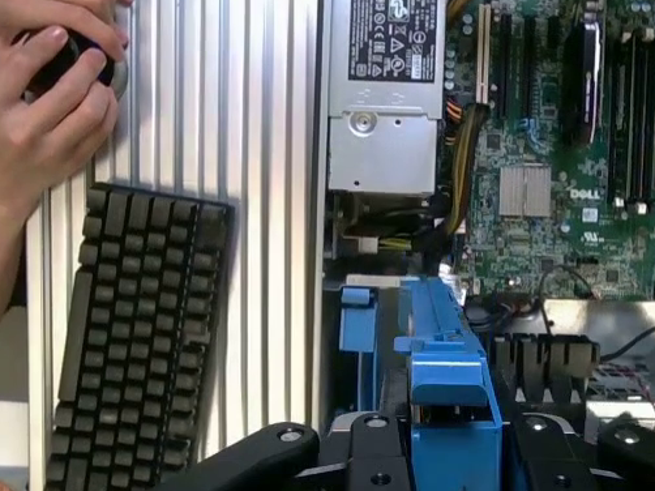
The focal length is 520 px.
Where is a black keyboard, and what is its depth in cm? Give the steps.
Location: (133, 341)
Edge pixels: (64, 358), (202, 379)
Apparent span = sqrt((202 - 64)^2 + (379 - 358)^2) = 140 px
Physical span ≈ 12.0 cm
Distance from the camera = focal length * physical span / apparent span = 520 * 12.0 / 140 = 44.6 cm
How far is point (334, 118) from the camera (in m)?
0.302
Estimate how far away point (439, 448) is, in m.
0.111
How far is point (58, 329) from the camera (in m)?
0.472
